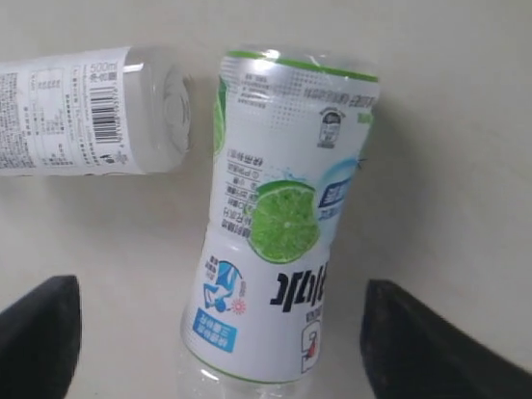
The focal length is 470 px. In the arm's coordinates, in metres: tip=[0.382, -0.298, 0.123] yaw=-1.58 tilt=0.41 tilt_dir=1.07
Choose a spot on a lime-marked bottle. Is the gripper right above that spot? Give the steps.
Lime-marked bottle: at (286, 226)
Spot straight below the gripper: (295, 232)
Error right in the image ≈ -0.004 m
Error up in the image ≈ 0.003 m
Image right, in the arm's axes = (cos(yaw), sin(yaw)) = (cos(-1.58), sin(-1.58)) = (-0.009, -1.000)
Image up, in the arm's axes = (-sin(yaw), cos(yaw)) = (1.000, -0.009)
Move = error right × image right + error up × image up = -0.004 × (-0.009, -1.000) + 0.003 × (1.000, -0.009) = (0.003, 0.004) m
Goal = tip + move = (0.382, -0.298) + (0.003, 0.004) = (0.385, -0.294) m
Distance to move = √(0.003² + 0.004²) = 0.005 m
Lined up (within 0.02 m)? 0.005 < 0.02, so yes
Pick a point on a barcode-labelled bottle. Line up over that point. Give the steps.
Barcode-labelled bottle: at (61, 111)
Spot straight below the gripper: (295, 232)
Error right in the image ≈ -0.111 m
Error up in the image ≈ 0.049 m
Image right, in the arm's axes = (cos(yaw), sin(yaw)) = (cos(-1.58), sin(-1.58)) = (-0.009, -1.000)
Image up, in the arm's axes = (-sin(yaw), cos(yaw)) = (1.000, -0.009)
Move = error right × image right + error up × image up = -0.111 × (-0.009, -1.000) + 0.049 × (1.000, -0.009) = (0.050, 0.111) m
Goal = tip + move = (0.382, -0.298) + (0.050, 0.111) = (0.432, -0.187) m
Distance to move = √(0.050² + 0.111²) = 0.122 m
Lined up before moving (within 0.02 m)? 0.122 ≥ 0.02, so no
